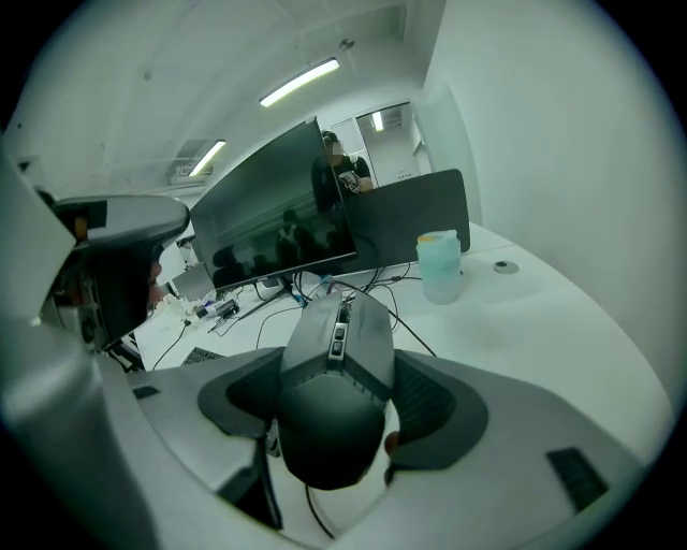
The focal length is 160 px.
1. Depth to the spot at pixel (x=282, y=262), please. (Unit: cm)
43.5 centimetres
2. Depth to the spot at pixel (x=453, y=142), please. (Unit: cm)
143.1 centimetres
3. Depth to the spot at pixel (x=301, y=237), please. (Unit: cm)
39.7 centimetres
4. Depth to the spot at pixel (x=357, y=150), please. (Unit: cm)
218.8 centimetres
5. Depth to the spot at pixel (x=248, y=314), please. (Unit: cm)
52.9 centimetres
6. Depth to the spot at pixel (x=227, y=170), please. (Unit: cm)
278.5 centimetres
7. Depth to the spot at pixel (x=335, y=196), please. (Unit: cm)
34.1 centimetres
